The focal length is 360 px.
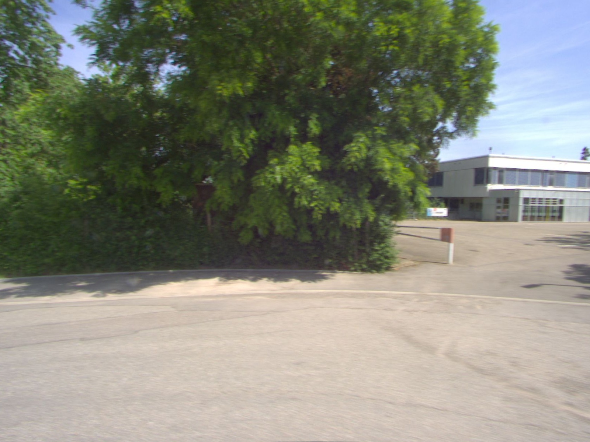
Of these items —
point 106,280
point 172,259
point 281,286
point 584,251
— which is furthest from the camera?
point 584,251

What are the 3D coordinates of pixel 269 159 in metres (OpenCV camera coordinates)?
(-0.64, -1.49, 9.23)

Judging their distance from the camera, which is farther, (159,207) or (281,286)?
(159,207)

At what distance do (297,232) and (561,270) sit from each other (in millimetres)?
7027

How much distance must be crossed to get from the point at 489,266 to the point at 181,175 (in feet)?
28.6

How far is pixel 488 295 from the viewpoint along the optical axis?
703 centimetres

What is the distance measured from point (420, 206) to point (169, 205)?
7.49 m

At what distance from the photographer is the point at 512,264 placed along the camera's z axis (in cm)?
1026

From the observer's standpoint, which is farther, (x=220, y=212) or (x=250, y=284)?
(x=220, y=212)

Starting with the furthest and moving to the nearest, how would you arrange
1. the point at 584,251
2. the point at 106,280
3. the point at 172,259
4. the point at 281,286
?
the point at 584,251 → the point at 172,259 → the point at 106,280 → the point at 281,286

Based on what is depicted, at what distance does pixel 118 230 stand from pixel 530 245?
16014 millimetres

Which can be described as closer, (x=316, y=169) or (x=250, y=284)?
(x=250, y=284)

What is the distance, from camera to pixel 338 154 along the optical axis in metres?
8.99

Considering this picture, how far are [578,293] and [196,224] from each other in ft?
29.7

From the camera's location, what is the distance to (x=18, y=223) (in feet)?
31.4

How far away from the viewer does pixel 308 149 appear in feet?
27.8

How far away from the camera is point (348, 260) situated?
990cm

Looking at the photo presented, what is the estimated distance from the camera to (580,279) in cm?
802

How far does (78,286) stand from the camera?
827 cm

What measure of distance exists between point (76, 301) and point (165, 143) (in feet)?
20.9

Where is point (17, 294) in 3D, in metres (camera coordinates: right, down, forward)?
(-5.63, 1.44, 7.67)

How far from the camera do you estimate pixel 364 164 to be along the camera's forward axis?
869 cm

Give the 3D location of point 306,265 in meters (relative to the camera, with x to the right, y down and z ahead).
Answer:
(0.31, 1.19, 9.98)
